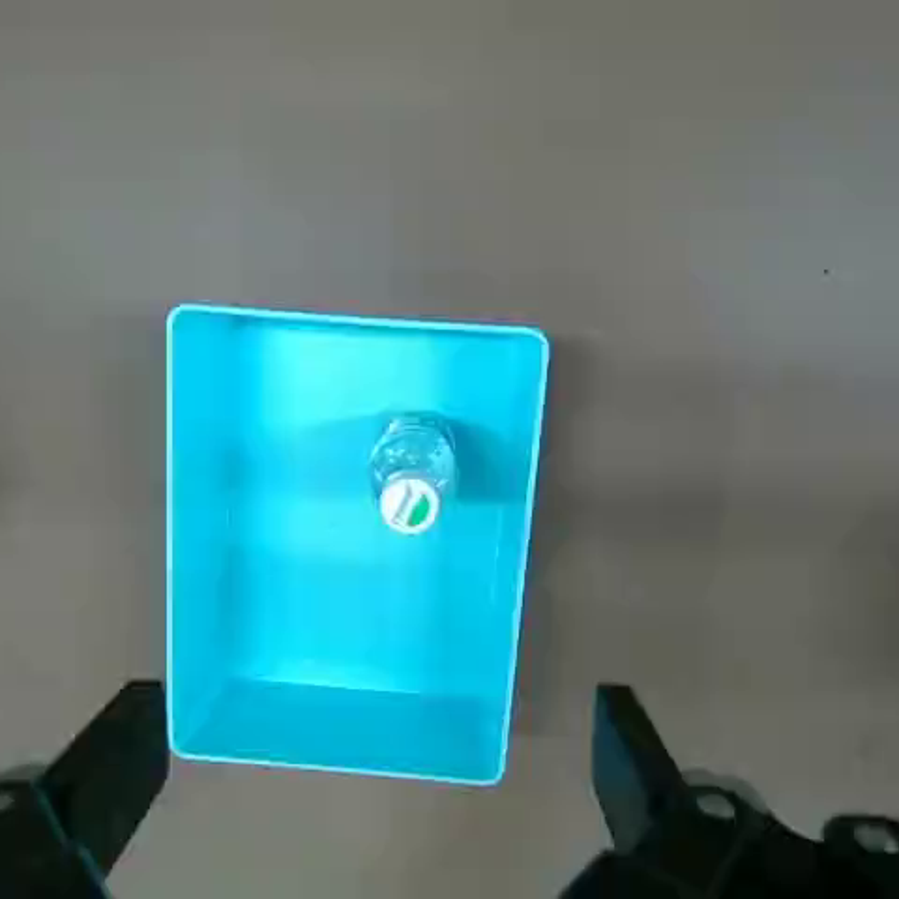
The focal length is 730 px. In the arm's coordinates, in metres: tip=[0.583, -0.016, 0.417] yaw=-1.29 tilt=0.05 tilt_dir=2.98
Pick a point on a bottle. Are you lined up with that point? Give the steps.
Bottle: pixel (416, 474)
Where the gripper would land: (427, 462)
Error right in the picture ≈ -0.005 m
Error up in the picture ≈ -0.004 m
Picture right, in the arm's axes = (cos(yaw), sin(yaw)) = (cos(-1.29), sin(-1.29)) = (0.277, -0.961)
Picture up, in the arm's axes = (-sin(yaw), cos(yaw)) = (0.961, 0.277)
Move = error right · picture right + error up · picture up = -0.005 · (0.277, -0.961) + (-0.004) · (0.961, 0.277) = (-0.005, 0.004) m
Goal = tip + move = (0.583, -0.016) + (-0.005, 0.004) = (0.578, -0.012) m
Length of the move = √((-0.005)² + 0.004²) = 0.006 m
Lined up (within 0.02 m)? 0.006 < 0.02, so yes
